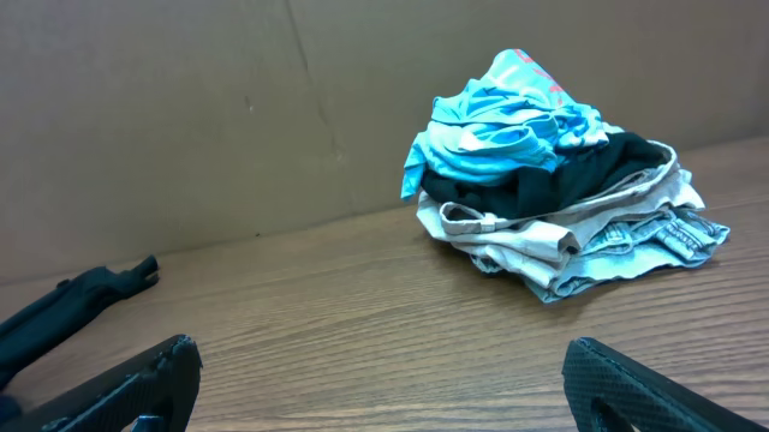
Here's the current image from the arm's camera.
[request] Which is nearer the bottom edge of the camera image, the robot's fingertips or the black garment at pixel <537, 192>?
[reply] The robot's fingertips are closer to the bottom edge than the black garment at pixel <537, 192>.
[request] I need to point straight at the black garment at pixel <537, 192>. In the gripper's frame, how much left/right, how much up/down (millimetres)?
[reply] It's 136 millimetres right and 53 millimetres down.
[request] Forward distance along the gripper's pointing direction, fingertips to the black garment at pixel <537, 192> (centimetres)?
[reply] Something like 24.9 centimetres.
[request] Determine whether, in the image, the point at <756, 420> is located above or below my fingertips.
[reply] In the image, the point at <756, 420> is below the fingertips.
